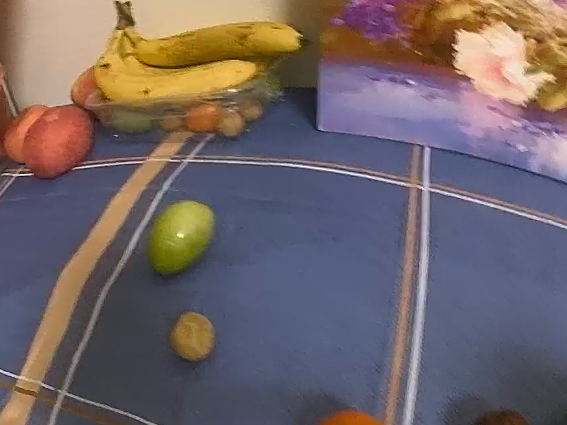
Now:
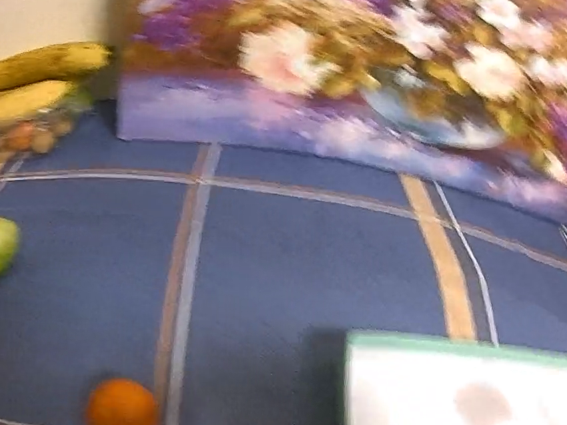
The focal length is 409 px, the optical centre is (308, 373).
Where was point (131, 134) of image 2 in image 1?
[331, 126]
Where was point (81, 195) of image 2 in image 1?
[283, 186]
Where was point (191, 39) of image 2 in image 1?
[398, 29]
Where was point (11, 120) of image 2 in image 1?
[190, 98]
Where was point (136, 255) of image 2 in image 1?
[357, 262]
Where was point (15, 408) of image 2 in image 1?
[206, 422]
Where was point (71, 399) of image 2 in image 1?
[279, 420]
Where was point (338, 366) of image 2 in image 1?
out of view
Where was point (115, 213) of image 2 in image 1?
[327, 211]
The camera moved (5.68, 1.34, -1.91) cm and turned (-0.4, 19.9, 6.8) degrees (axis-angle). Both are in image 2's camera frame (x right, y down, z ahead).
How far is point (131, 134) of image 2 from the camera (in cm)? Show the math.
In image 1: (331, 126)
Lens distortion: too large to triangulate
Depth ≈ 31.6 cm
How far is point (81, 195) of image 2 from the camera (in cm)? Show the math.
In image 1: (283, 186)
Lens distortion: too large to triangulate
Depth ≈ 27.4 cm
